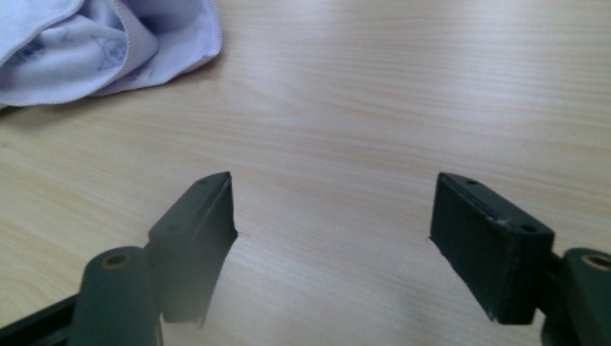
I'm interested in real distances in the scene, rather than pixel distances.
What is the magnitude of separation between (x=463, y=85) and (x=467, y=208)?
15.1cm

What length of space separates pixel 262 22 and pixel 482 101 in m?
0.204

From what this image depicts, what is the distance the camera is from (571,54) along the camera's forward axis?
0.676 feet

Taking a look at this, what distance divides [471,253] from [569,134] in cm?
13.9

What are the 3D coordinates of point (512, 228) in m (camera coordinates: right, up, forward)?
(0.046, -0.012, 0.069)

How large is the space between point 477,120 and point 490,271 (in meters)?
0.135

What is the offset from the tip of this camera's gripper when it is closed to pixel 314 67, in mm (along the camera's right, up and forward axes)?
(-1, 88, 128)

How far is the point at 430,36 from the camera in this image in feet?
0.791

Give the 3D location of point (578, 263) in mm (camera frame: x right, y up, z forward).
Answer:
(55, -18, 62)

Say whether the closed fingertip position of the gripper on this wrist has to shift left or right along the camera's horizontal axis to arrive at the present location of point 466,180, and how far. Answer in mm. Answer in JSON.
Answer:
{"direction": "right", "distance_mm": 40}

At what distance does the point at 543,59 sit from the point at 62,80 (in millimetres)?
355

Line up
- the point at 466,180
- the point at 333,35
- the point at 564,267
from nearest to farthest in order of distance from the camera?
the point at 564,267 < the point at 466,180 < the point at 333,35

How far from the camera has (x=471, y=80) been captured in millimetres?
206

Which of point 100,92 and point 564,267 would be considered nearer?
point 564,267

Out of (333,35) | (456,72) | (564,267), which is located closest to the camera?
(564,267)

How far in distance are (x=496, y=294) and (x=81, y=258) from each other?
19.3cm

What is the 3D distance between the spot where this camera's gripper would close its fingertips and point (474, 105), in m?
0.134

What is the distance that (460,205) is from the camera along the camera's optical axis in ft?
0.281

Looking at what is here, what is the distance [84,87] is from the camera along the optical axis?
0.248 meters

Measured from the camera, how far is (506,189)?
0.508 feet

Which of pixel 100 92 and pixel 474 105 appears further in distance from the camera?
pixel 100 92

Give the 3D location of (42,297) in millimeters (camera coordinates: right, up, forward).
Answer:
(-133, -64, 158)

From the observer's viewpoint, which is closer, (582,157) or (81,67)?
(582,157)

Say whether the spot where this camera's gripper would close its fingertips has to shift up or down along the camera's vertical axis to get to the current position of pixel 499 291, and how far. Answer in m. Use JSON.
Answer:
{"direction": "down", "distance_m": 0.021}

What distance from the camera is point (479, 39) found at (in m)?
0.230

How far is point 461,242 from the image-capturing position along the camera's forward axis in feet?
0.280

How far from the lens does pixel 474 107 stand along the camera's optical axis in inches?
7.53
